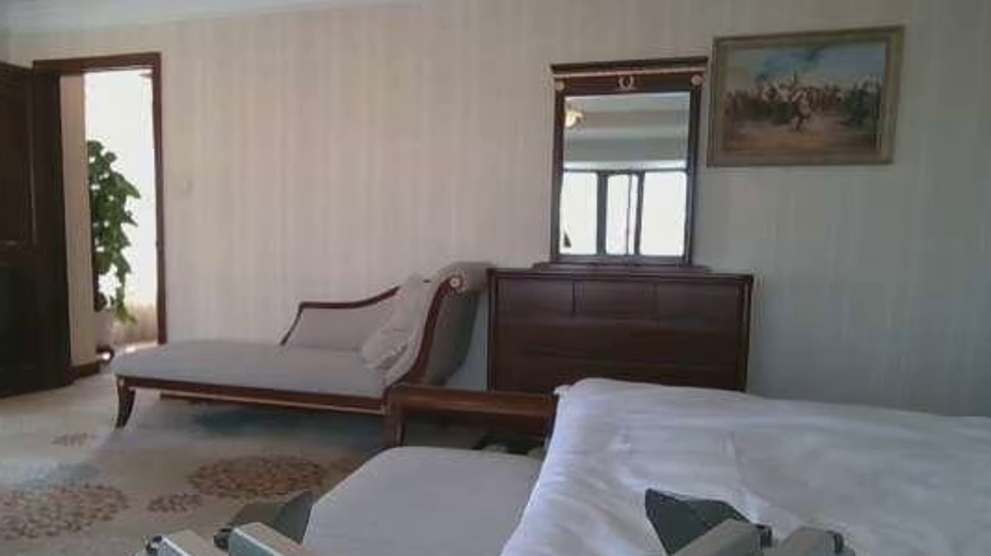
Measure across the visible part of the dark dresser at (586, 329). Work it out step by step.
Actual span ≈ 113.0 cm
Edge pixels: (489, 329), (748, 329)
Span in the image = 748 − 489 = 259 px
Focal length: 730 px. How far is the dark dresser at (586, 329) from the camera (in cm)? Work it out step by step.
Distance = focal length × actual span ÷ span in the image = 730 × 113.0 ÷ 259 = 318.5 cm
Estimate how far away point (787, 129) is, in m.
3.424
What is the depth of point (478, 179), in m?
3.868
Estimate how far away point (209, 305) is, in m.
4.400
